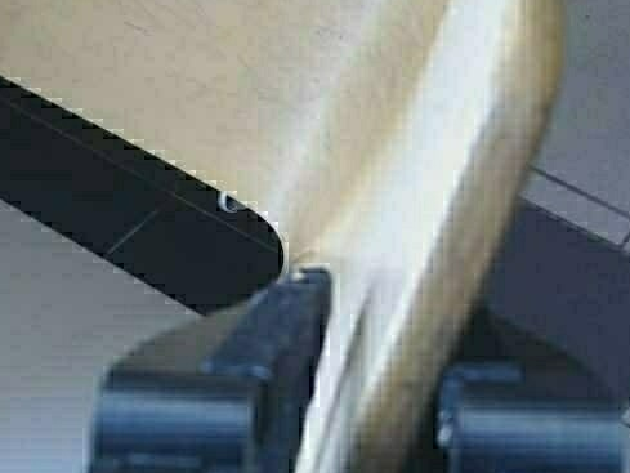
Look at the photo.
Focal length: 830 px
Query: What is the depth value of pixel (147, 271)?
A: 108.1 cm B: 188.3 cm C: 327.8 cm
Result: A
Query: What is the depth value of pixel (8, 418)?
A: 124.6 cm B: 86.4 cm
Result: B
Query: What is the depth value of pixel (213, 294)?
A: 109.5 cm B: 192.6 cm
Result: A
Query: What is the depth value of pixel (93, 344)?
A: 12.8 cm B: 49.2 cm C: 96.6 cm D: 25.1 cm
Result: C
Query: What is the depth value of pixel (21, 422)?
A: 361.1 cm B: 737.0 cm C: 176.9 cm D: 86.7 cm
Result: D
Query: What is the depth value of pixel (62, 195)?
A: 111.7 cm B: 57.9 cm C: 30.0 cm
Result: A
